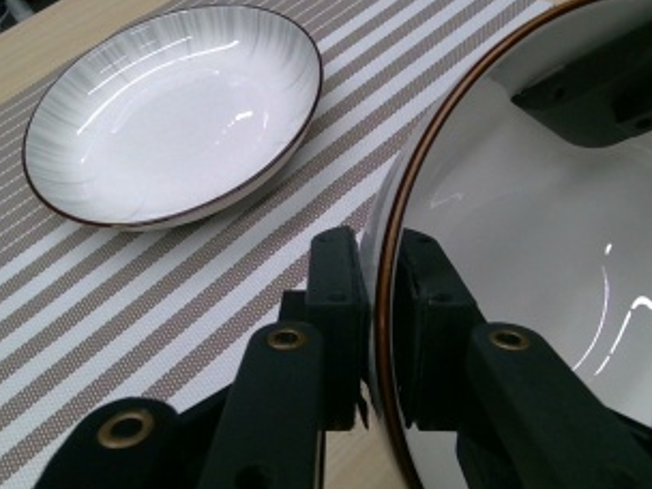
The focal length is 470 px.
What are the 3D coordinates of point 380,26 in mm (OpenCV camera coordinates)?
(38, -153, 327)

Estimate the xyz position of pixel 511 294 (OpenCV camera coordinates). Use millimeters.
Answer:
(53, 14, 133)

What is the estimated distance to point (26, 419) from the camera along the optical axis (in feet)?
0.712

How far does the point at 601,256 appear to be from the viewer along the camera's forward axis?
0.447 feet

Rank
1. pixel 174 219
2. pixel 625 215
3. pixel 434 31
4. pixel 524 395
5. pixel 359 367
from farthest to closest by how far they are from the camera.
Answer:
pixel 434 31, pixel 174 219, pixel 625 215, pixel 359 367, pixel 524 395

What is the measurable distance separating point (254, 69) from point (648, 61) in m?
0.268

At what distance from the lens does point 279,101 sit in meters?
0.288

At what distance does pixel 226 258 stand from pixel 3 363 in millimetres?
123

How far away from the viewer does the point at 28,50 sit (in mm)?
392

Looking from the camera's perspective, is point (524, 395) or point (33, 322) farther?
point (33, 322)

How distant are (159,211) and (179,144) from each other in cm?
5.3

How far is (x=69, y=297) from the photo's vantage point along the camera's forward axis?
0.249 meters

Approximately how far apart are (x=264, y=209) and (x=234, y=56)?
12.8 centimetres

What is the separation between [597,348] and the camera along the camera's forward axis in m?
0.134

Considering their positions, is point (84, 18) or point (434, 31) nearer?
point (434, 31)

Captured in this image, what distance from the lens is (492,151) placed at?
0.119m

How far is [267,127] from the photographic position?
0.281 m

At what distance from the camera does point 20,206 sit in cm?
29.2

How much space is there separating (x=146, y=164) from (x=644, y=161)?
252 millimetres

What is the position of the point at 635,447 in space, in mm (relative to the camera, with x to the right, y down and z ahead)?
(32, 21, 48)

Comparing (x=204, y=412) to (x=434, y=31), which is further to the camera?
(x=434, y=31)

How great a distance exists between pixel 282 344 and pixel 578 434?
39 millimetres

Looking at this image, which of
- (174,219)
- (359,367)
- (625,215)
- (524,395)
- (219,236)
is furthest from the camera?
(219,236)
